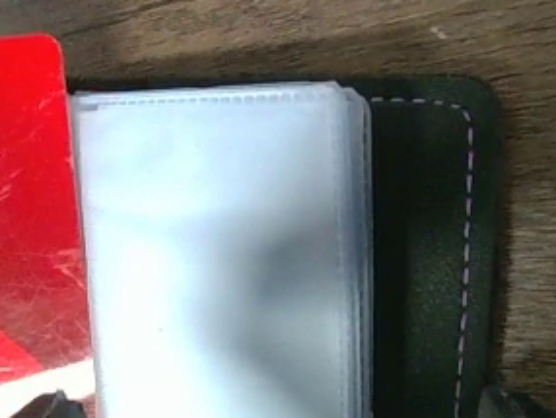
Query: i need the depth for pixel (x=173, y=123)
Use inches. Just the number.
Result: 4.4
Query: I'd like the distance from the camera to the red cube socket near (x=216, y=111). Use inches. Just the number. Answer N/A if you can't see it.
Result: N/A
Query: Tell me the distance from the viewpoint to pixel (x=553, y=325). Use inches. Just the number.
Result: 3.7
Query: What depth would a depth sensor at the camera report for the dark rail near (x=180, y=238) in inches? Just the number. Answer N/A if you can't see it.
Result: N/A
